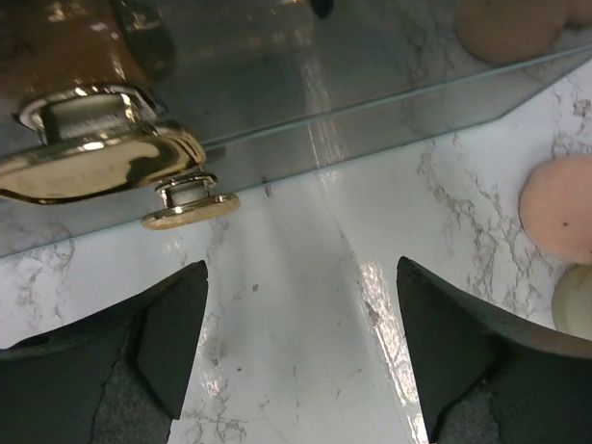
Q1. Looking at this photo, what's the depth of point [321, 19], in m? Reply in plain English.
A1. Point [321, 19] sits 0.074 m from the camera.

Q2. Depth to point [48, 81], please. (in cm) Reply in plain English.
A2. The estimated depth of point [48, 81] from the camera is 6.7 cm.

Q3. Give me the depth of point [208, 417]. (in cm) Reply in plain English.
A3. The camera is separated from point [208, 417] by 18.9 cm.

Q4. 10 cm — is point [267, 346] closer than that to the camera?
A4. no

